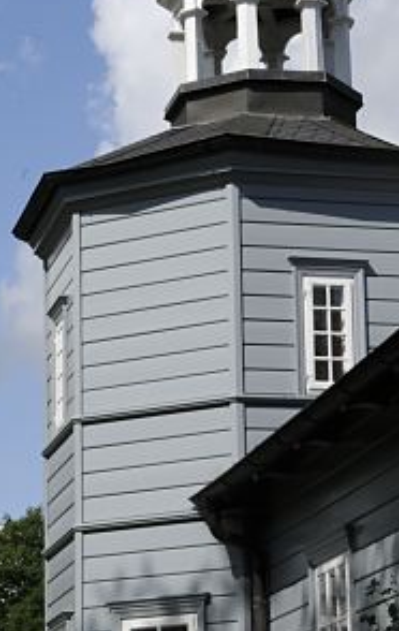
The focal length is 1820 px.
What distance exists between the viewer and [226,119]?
19895 millimetres

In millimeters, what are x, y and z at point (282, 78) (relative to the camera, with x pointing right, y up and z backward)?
(918, 2636, -20168)

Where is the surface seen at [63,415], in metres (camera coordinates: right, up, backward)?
(-1.47, -1.07, -19.63)

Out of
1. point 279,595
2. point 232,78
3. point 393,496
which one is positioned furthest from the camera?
point 232,78

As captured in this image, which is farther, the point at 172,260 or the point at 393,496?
the point at 172,260

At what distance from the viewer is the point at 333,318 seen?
1851 centimetres

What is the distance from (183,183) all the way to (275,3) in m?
3.49

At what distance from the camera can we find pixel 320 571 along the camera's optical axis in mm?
15916

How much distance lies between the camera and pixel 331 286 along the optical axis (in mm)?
18510

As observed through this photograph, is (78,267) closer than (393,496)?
No

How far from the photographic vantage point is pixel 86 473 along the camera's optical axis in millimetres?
18560

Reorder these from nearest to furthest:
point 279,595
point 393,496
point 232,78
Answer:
point 393,496 < point 279,595 < point 232,78

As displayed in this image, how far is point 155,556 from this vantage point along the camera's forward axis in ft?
59.2

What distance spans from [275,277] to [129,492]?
2.61 m

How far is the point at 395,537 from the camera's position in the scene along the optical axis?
45.7 ft

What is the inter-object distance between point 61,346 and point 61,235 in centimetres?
122

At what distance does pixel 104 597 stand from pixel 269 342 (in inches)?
119

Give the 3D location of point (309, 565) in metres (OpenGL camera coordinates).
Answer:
(0.98, -2.23, -16.18)

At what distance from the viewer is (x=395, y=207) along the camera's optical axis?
18.8 metres

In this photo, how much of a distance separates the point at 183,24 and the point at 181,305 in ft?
13.9

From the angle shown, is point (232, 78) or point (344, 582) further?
point (232, 78)

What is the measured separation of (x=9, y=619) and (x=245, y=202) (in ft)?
142

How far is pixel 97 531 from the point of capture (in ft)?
60.3
